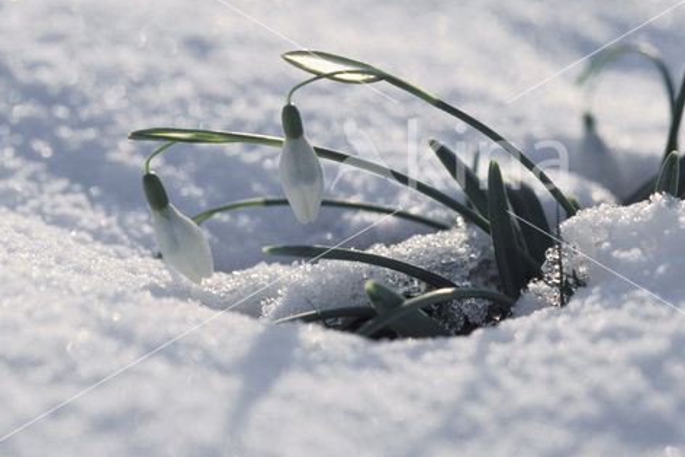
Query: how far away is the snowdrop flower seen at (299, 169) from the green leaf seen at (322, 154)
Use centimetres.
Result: 2.3 cm
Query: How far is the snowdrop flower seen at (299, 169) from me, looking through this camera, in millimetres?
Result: 243 mm
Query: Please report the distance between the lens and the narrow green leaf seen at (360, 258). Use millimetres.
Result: 263 mm
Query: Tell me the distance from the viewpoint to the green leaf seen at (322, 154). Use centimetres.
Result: 26.6 cm
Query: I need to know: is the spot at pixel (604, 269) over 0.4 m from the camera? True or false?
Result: False
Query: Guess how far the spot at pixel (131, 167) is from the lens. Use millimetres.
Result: 333 mm
